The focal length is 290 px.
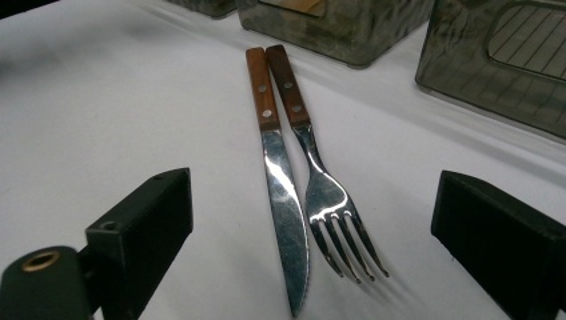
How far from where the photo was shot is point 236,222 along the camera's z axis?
0.479 ft

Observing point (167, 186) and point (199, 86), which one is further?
point (199, 86)

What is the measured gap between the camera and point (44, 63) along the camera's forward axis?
30.7cm

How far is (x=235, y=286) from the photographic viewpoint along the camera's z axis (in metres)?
0.125

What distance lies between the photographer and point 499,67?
0.153 meters

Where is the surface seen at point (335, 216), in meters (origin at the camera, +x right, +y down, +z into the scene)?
(0.026, 0.027, 0.140)

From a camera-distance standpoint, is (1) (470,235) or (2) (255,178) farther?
(2) (255,178)

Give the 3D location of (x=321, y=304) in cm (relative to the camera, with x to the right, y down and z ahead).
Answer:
(1.5, 5.8, 11.5)

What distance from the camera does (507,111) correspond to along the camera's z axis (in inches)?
6.42

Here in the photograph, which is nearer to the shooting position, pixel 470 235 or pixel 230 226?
pixel 470 235

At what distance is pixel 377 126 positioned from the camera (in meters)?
0.178

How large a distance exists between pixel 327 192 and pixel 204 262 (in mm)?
68

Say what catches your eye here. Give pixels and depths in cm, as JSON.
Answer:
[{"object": "knife", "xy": [280, 180], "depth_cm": 15.8}, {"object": "fork", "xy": [327, 194], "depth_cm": 14.9}]

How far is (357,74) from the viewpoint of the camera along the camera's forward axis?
21.7 cm

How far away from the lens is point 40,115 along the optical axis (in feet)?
0.785

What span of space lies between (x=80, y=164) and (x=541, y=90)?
0.893 ft
